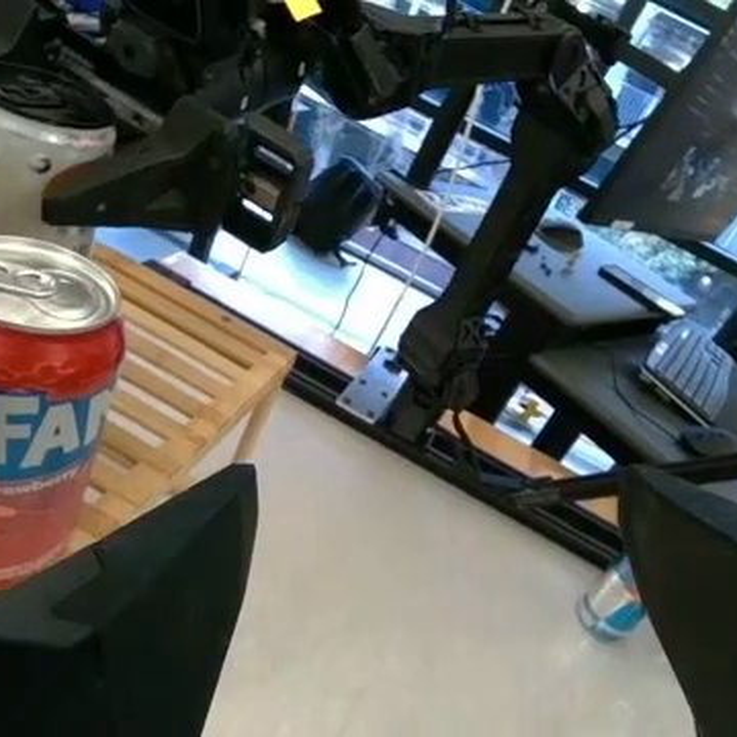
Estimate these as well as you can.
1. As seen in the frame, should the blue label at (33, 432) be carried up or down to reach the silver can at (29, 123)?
up
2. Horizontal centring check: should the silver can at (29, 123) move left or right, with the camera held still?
right
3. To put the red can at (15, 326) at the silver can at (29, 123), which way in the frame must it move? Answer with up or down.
up
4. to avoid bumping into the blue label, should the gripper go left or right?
right
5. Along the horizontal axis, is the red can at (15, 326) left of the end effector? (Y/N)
Y
